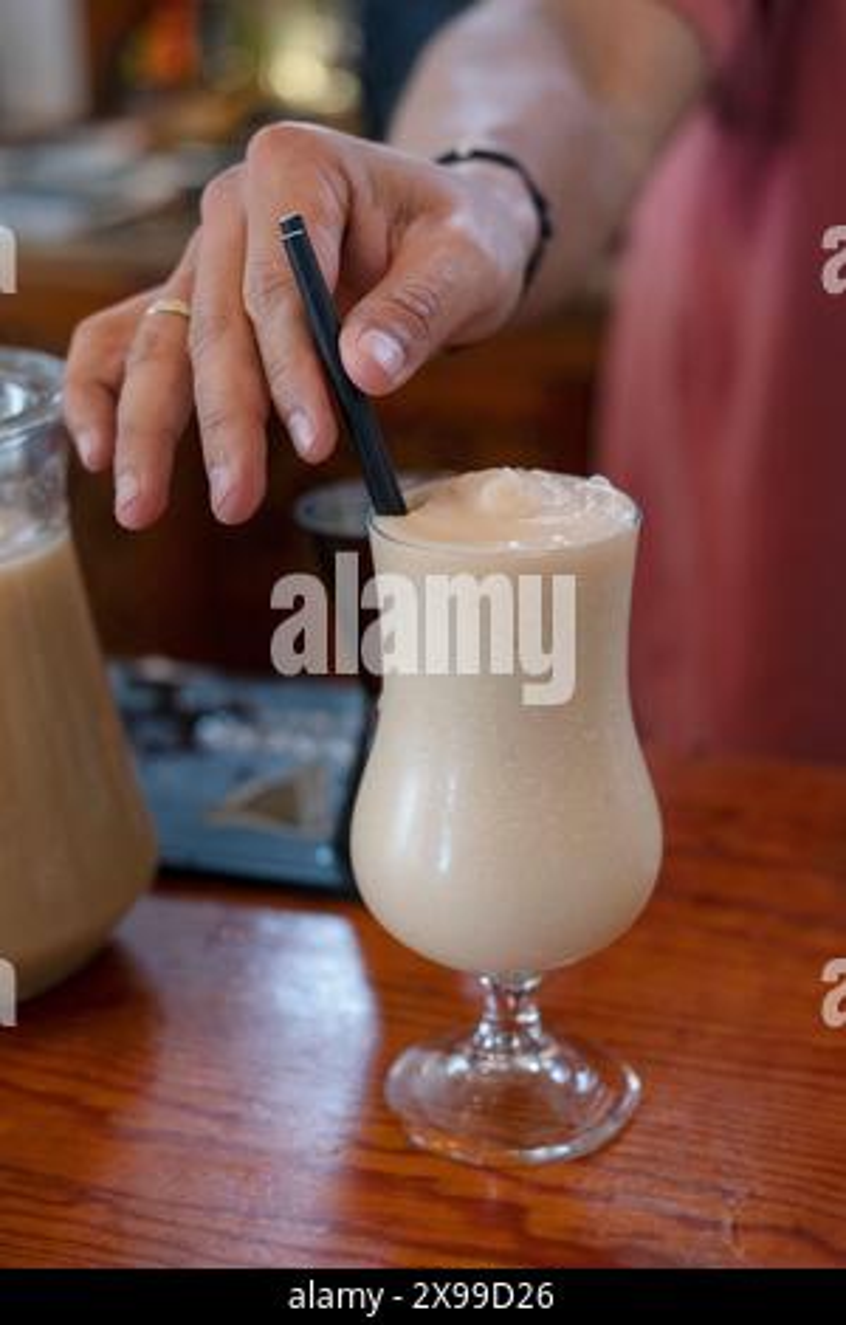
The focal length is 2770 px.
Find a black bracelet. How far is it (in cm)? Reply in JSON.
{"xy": [531, 190], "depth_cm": 93.1}
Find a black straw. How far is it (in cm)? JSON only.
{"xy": [336, 370], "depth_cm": 71.9}
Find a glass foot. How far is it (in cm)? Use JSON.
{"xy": [511, 1089], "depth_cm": 76.8}
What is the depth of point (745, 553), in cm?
116.2
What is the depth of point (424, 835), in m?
0.732
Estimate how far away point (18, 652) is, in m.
0.785
